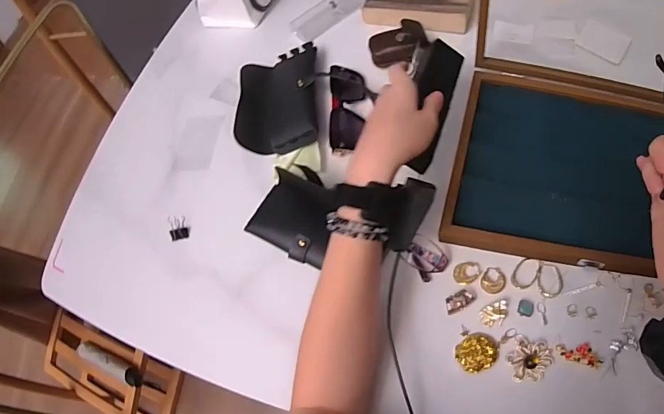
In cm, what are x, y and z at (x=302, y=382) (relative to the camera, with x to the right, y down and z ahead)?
(-3.3, 16.4, 39.3)

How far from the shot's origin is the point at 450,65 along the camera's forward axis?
0.493 metres

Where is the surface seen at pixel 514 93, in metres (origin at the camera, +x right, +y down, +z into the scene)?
(0.240, -0.153, 0.541)

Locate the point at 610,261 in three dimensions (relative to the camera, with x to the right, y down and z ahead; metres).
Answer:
(0.313, 0.067, 0.427)

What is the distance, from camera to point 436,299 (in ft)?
1.543

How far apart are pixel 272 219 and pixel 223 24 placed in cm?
44.2

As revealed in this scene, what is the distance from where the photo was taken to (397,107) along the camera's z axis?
0.404 m

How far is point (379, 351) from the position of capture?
412 mm

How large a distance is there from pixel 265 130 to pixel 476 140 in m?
0.285

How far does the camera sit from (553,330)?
0.428m

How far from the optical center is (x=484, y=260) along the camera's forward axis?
481mm

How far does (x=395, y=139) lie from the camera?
1.274ft

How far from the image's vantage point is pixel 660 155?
10.20 inches

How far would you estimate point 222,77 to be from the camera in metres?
0.704
